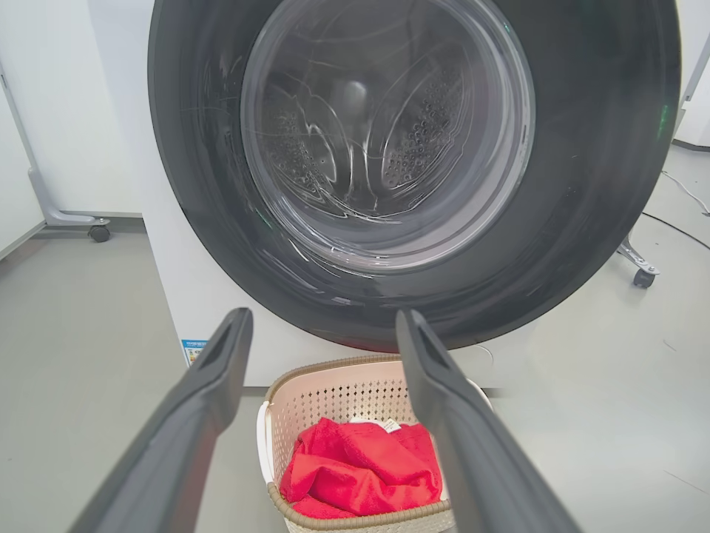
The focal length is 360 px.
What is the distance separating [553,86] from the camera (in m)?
0.341

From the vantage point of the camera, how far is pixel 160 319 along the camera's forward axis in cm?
79.8

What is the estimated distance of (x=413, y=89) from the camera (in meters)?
0.421

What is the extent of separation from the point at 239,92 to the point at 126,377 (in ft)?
1.874

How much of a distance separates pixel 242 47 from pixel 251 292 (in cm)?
28.3

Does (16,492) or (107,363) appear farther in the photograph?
(107,363)

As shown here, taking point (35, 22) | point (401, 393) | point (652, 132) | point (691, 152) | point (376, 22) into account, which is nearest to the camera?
point (652, 132)

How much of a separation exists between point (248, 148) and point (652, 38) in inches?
14.94

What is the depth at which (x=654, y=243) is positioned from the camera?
1.289 metres

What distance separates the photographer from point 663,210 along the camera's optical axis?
1590 mm

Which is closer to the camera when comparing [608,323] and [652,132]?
[652,132]

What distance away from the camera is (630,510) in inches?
20.67

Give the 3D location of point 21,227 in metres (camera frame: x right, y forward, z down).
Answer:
(-0.943, 0.944, -0.109)

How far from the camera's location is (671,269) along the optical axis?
113.9cm

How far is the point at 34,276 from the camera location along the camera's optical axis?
2.999 ft

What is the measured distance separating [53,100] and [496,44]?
1.113 m

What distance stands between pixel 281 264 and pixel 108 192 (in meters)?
0.915

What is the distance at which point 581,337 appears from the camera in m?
0.852

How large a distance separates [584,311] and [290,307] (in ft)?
2.659

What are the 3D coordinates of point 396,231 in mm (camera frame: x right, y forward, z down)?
(55, 494, -46)

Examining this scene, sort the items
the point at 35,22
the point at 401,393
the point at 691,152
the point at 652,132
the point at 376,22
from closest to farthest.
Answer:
the point at 652,132 → the point at 376,22 → the point at 401,393 → the point at 35,22 → the point at 691,152

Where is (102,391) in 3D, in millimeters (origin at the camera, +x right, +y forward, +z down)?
(-457, 627, 227)

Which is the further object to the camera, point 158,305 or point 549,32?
point 158,305
